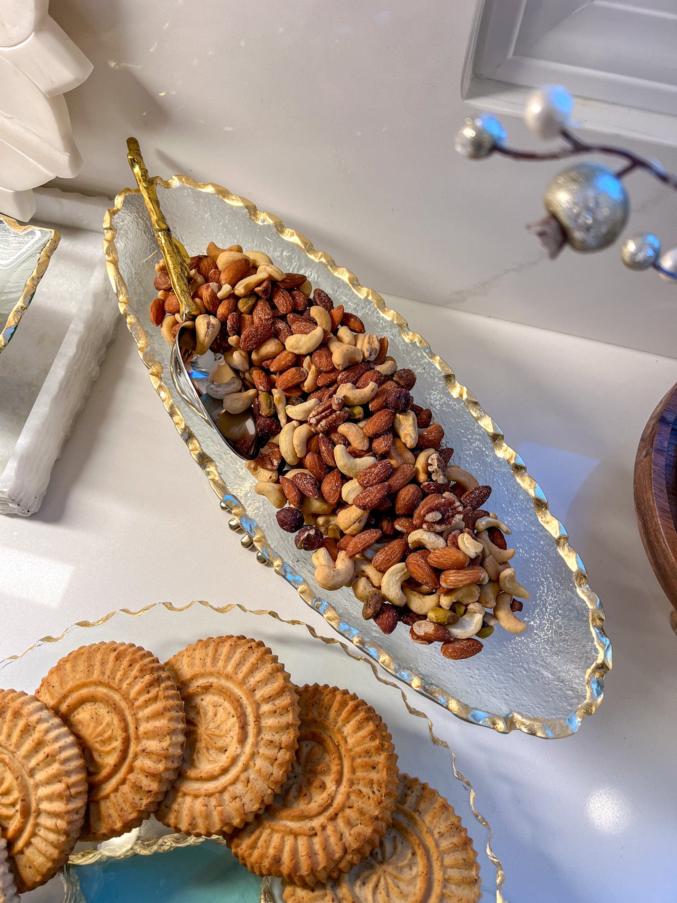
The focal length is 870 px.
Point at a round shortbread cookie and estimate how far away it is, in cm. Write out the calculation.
Pixel: (327, 794)
Edge pixels: (287, 878), (366, 705)
Size in the image = √((366 − 287)² + (878 − 705)²) = 190 px
Actual size ≈ 8.5 cm
Depth = focal length × actual size ÷ size in the image = 870 × 8.5 ÷ 190 = 38.9 cm
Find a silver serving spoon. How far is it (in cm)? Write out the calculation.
Pixel: (184, 339)
Edge pixels: (127, 138), (238, 455)
Size in the image = √((238 − 127)² + (455 − 138)²) = 336 px
Actual size ≈ 17.2 cm
Depth = focal length × actual size ÷ size in the image = 870 × 17.2 ÷ 336 = 44.5 cm
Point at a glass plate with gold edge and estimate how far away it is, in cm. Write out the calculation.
Pixel: (541, 560)
Edge pixels: (131, 190), (587, 713)
Size in the image = √((587 − 131)² + (713 − 190)²) = 694 px
Actual size ≈ 36.1 cm
Depth = focal length × actual size ÷ size in the image = 870 × 36.1 ÷ 694 = 45.3 cm
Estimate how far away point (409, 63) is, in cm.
43.1
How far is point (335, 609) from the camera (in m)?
0.430
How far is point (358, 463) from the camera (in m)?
0.414
